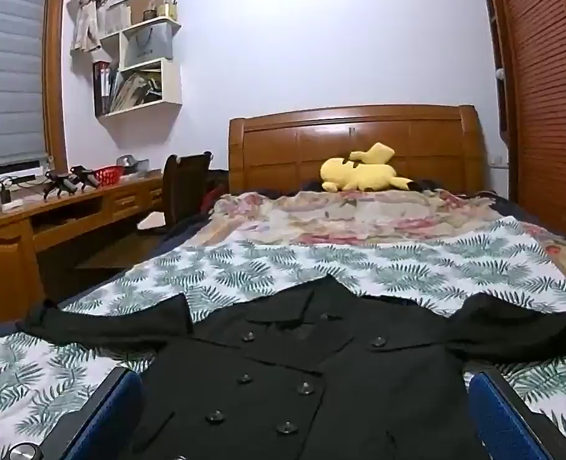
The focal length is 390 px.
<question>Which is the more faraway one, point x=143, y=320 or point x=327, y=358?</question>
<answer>point x=143, y=320</answer>
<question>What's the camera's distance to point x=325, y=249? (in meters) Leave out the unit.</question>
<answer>1.11</answer>
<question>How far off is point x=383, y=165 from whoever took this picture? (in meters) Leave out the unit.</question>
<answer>1.82</answer>
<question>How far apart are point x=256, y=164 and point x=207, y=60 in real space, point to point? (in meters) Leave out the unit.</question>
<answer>0.70</answer>
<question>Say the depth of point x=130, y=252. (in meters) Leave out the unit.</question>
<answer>1.57</answer>
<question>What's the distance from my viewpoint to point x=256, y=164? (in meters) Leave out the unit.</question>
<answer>2.09</answer>
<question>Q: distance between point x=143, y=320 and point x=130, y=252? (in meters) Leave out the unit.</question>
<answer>0.97</answer>
